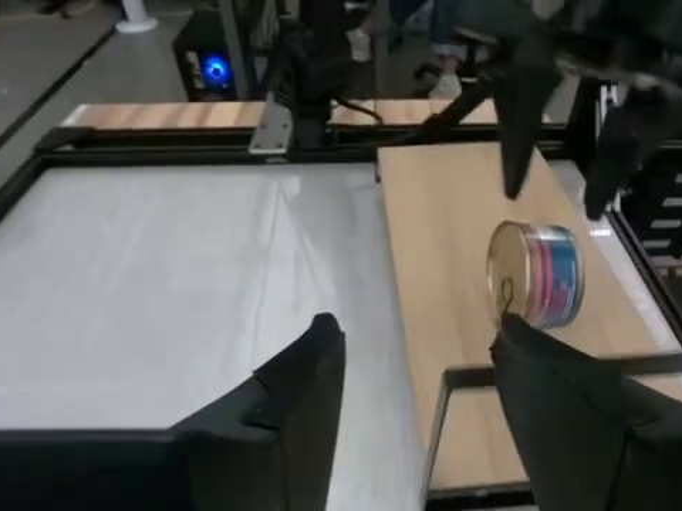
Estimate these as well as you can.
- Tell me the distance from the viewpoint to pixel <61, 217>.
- 58.1 centimetres
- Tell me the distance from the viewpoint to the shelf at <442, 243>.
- 44.6 centimetres
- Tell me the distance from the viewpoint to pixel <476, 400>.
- 32.6 centimetres
